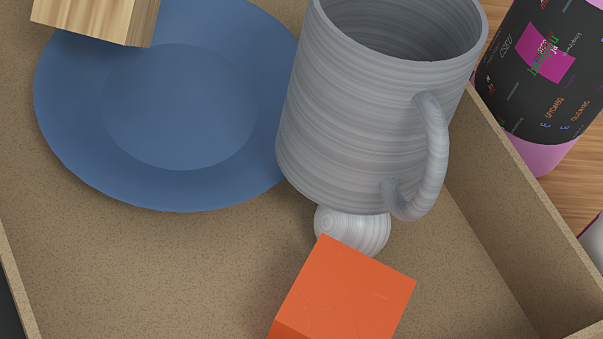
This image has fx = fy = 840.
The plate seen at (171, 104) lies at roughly 19.9 in from the camera.
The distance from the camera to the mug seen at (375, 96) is 15.0 in.
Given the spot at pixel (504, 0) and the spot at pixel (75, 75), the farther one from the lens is the spot at pixel (504, 0).
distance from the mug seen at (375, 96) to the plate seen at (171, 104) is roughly 6.6 in
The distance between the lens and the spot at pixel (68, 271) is 17.5 in.
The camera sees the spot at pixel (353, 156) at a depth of 16.1 in.
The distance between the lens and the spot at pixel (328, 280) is 16.0 in.
